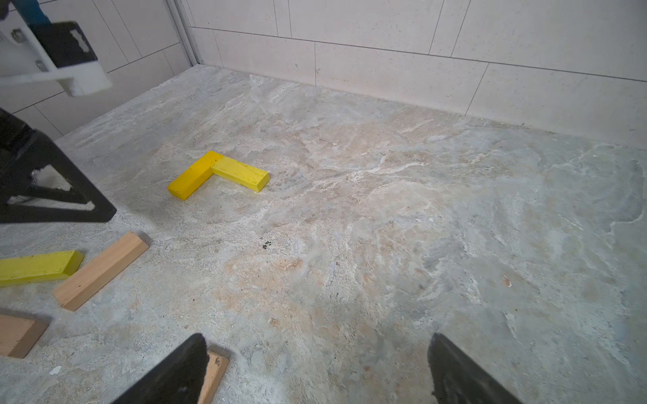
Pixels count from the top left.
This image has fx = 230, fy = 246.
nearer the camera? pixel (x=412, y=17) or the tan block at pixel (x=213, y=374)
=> the tan block at pixel (x=213, y=374)
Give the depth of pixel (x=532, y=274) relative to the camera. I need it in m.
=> 0.235 m
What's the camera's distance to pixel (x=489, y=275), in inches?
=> 9.4 in
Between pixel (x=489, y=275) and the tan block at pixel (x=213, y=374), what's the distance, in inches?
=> 11.0 in
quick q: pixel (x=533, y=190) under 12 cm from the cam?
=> no
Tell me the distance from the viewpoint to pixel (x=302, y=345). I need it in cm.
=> 20.9 cm
